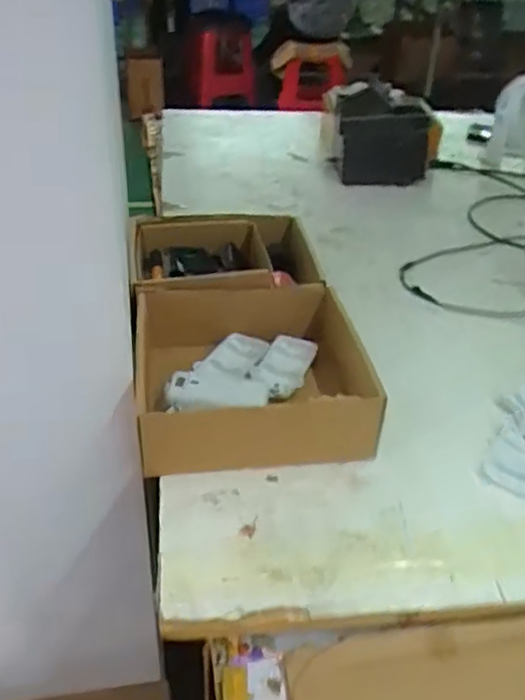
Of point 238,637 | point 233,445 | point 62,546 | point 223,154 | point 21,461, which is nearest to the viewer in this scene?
point 238,637

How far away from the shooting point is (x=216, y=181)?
1.074 meters

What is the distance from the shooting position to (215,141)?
124.4 centimetres

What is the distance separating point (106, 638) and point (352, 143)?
0.817 metres

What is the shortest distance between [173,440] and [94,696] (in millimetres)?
470

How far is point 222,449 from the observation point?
1.809ft

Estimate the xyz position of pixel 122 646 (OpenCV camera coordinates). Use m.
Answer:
(-0.162, 0.342, 0.768)

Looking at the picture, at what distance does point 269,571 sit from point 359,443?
138 mm

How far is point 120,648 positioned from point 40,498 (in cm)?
23.8

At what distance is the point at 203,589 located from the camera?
47.4 centimetres

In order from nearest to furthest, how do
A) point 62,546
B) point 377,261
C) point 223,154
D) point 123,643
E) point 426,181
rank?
point 62,546 < point 123,643 < point 377,261 < point 426,181 < point 223,154

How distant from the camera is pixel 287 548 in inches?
19.89

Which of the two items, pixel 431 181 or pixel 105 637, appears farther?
pixel 431 181

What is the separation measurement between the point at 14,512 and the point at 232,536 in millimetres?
266

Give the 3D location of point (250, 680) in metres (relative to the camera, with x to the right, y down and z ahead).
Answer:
(-0.008, 0.221, 0.445)

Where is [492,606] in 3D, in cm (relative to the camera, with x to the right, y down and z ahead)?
(16.2, 18.1, 47.2)

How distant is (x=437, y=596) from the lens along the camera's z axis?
1.564 ft

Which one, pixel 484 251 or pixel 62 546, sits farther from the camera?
pixel 484 251

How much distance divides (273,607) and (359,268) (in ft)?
1.667

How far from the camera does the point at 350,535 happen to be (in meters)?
0.519

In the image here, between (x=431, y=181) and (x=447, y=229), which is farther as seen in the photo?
(x=431, y=181)

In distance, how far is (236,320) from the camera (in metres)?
0.692

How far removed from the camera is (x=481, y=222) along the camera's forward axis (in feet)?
3.311
